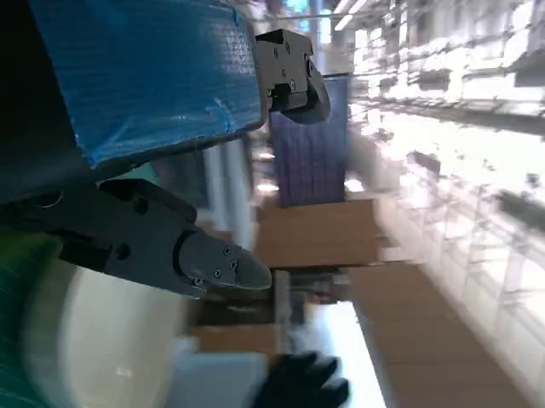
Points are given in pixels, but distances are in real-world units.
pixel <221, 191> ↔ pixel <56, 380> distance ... 1.2 metres
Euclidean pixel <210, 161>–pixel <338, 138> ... 0.6 metres
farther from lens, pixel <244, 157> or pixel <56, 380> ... pixel <244, 157>
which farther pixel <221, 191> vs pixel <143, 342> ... pixel <221, 191>
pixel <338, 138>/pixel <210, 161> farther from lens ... pixel <338, 138>
